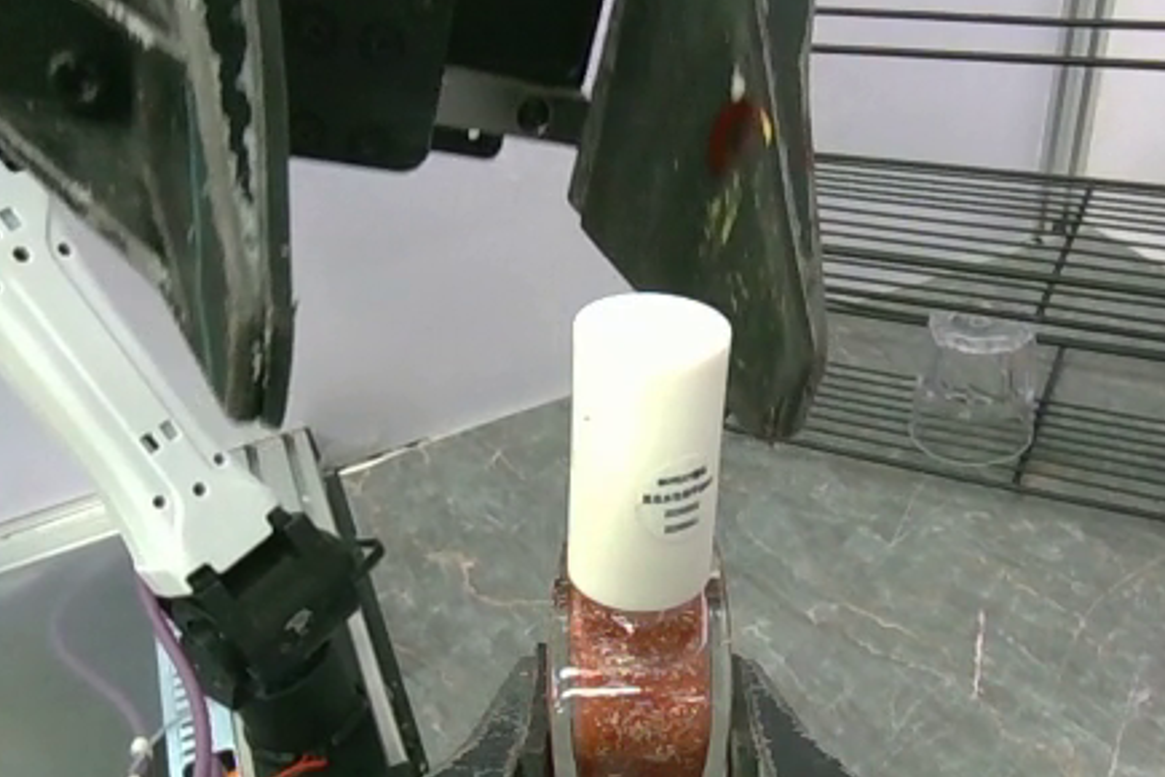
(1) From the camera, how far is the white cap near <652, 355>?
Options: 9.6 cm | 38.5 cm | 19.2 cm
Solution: 9.6 cm
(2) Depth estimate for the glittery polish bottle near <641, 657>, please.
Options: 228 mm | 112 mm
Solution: 112 mm
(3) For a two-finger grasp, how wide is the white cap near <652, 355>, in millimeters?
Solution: 15 mm
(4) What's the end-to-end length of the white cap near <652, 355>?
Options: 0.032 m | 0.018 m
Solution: 0.032 m
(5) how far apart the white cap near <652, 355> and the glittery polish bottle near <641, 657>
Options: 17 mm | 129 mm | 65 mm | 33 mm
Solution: 33 mm
